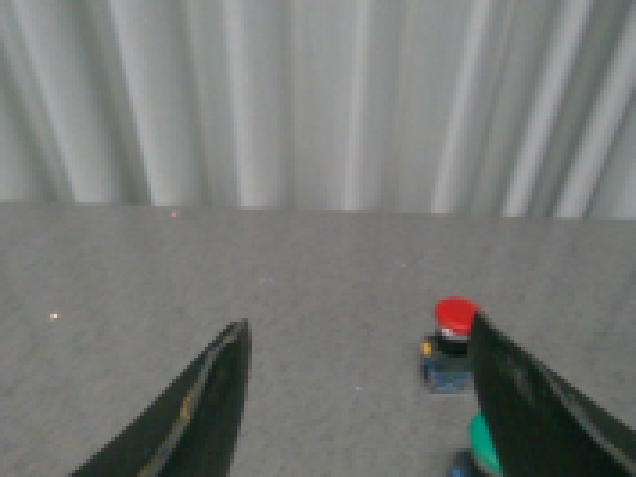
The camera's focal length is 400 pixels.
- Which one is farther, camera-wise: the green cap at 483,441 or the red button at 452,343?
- The red button.
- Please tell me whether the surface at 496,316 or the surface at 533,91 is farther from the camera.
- The surface at 533,91.
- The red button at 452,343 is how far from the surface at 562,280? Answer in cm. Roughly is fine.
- 25 cm.
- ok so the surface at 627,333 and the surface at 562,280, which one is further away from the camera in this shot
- The surface at 562,280.
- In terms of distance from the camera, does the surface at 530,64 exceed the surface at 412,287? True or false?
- True.
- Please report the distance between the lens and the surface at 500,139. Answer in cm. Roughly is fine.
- 57 cm.
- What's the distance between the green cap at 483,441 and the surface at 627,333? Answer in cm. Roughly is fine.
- 28 cm.
